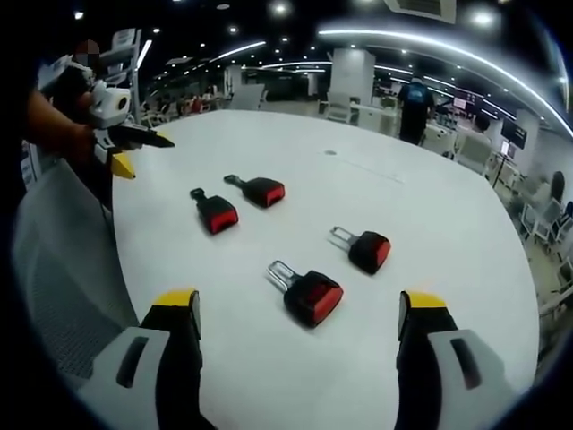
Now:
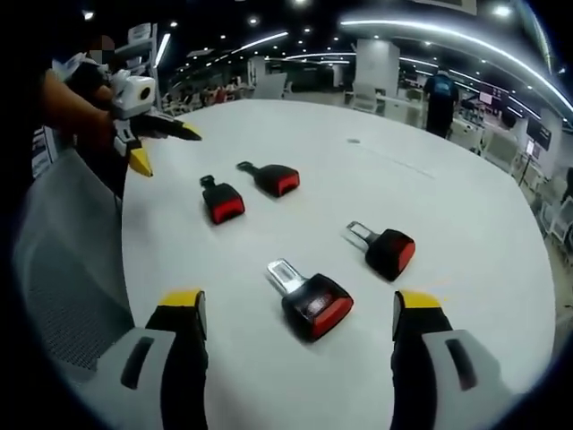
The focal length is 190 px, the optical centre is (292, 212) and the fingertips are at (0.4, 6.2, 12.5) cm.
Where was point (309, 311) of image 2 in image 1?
[309, 301]
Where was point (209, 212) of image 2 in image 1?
[206, 223]
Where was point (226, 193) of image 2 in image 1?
[219, 205]
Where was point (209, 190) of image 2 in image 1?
[202, 202]
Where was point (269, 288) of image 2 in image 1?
[269, 287]
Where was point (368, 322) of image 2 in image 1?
[356, 308]
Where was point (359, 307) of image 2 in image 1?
[347, 296]
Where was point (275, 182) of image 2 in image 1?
[263, 194]
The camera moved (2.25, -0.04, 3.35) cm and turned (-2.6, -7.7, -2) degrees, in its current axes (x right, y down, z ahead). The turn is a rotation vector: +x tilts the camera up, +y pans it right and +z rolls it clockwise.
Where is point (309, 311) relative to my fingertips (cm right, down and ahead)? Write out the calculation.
Same point in image 1: (309, 301)
Lens distortion: small
Without the rotation = (309, 301) rotated by (2.6, 7.7, 2) degrees = (332, 293)
Shift in x = 332 − 309 = 23 px
Pixels from centre = 332 − 292 = 40 px
Depth = (focal length × move right − pixels from centre × move ahead) ÷ shift = (190 × 2.25 − 40 × 3.35) ÷ 23 = (427.5 − 134) ÷ 23 = 293.5 ÷ 23 = 12.8 cm
Right of the camera ≈ 1.3 cm
Down from the camera ≈ 7.4 cm
Offset = (right, down, depth) − fingertips = (1.3, 7.4, 12.8) − (0.4, 6.2, 12.5) = (0.9, 1.2, 0.3) cm
Between the fingers? maybe
